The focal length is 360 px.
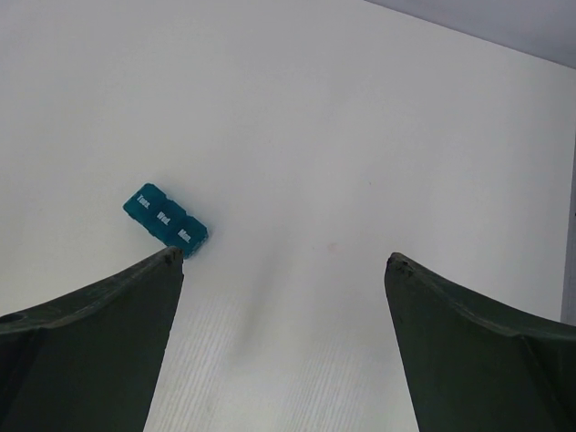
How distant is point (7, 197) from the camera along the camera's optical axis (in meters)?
0.382

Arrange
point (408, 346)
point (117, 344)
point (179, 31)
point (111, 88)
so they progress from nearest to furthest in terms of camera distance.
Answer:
point (117, 344), point (408, 346), point (111, 88), point (179, 31)

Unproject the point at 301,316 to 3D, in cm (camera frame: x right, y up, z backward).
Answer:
(1.3, -10.3, -36.4)

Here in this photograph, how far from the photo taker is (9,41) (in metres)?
0.447

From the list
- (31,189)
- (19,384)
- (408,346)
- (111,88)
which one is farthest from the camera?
(111,88)

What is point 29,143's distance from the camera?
0.404m

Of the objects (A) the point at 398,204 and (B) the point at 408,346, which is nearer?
(B) the point at 408,346

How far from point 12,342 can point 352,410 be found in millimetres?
341

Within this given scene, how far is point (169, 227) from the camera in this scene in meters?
0.361

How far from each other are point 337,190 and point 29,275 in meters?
0.336

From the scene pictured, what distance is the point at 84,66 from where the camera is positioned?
0.443m

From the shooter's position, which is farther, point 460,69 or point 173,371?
point 460,69

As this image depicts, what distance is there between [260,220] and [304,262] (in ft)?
0.220

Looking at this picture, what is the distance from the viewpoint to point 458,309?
3.34 inches

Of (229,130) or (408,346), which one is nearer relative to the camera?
(408,346)

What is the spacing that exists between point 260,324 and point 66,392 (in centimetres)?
29.3

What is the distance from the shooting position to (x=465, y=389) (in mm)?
79

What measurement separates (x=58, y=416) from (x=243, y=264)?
301mm

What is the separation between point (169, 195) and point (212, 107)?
0.406ft

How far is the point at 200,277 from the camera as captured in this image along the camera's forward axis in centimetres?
36.9

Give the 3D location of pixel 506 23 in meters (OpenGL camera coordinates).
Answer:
(0.301, 0.266, -0.487)

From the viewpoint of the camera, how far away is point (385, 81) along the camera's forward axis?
0.467 metres

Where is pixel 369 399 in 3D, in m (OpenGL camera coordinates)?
(0.079, -0.178, -0.343)
